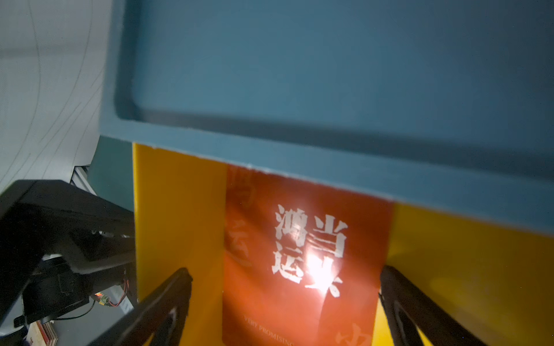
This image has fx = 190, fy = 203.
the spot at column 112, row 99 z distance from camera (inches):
2.2
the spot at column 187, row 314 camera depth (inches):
4.1
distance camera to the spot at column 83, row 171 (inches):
21.6
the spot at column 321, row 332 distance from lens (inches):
4.5
